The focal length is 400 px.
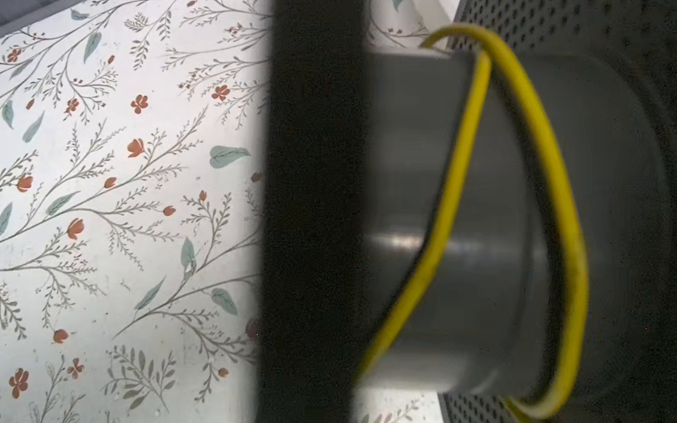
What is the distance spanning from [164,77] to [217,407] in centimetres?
24.4

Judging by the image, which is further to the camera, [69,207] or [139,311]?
[69,207]

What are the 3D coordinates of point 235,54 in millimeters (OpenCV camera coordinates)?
(-86, -122, 321)

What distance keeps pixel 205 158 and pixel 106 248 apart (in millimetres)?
97

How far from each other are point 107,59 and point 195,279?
22.0 cm

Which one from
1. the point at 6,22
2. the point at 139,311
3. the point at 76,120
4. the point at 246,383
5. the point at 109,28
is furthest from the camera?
the point at 6,22

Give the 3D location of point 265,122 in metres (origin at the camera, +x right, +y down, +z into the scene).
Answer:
(-0.056, -0.063, 0.296)

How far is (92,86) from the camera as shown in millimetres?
333

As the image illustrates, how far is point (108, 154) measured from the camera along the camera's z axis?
0.31 meters

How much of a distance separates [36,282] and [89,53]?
0.20 m

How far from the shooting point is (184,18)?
34.2 cm

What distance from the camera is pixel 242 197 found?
0.28 metres

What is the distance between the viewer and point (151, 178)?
0.29m

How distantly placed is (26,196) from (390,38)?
319mm

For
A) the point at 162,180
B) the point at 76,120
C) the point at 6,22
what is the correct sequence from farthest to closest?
the point at 6,22, the point at 76,120, the point at 162,180

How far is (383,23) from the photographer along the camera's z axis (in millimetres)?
309

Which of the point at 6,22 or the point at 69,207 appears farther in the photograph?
the point at 6,22

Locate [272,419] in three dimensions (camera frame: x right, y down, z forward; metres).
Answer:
(-0.014, 0.040, 0.085)

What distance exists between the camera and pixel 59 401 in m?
0.25

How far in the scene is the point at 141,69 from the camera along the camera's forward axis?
1.086ft

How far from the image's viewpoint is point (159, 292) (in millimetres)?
267

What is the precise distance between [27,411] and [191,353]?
123 mm

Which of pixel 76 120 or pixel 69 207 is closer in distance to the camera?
pixel 69 207
